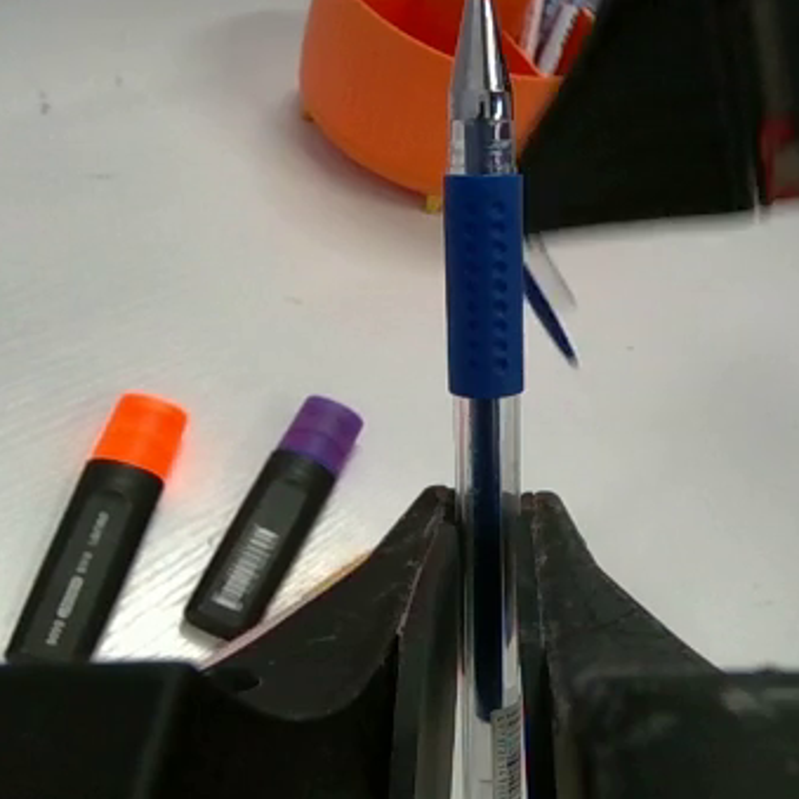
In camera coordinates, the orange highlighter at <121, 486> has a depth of 12.3 in.
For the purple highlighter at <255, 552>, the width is 1.0 in.
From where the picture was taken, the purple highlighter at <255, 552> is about 12.6 in away.
